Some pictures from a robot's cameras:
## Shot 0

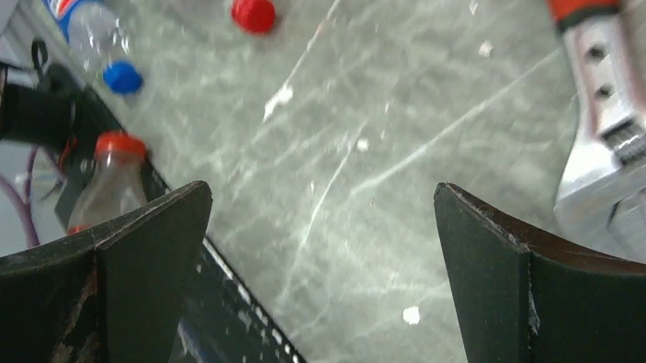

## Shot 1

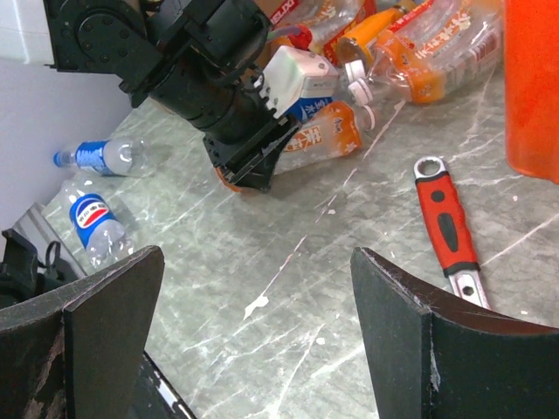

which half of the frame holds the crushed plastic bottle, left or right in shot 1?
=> Right.
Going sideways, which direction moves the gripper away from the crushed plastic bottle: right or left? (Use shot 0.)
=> Right.
